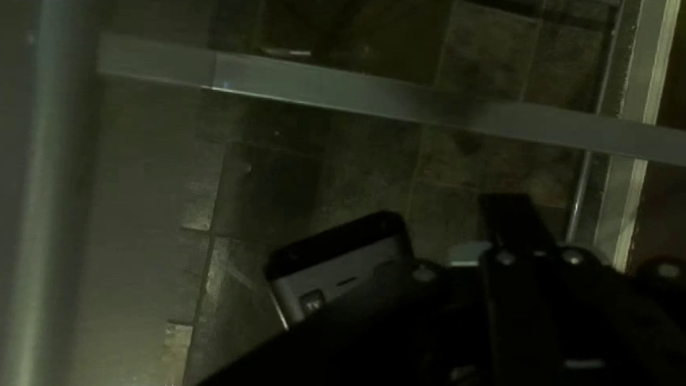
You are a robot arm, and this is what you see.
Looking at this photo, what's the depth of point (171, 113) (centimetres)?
22.0 cm
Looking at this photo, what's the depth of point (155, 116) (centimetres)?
22.1 cm
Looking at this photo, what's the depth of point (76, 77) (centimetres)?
21.5 cm
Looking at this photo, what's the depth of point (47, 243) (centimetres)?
22.9 cm
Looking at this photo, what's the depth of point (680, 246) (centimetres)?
24.7 cm
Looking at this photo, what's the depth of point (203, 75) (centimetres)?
21.4 cm
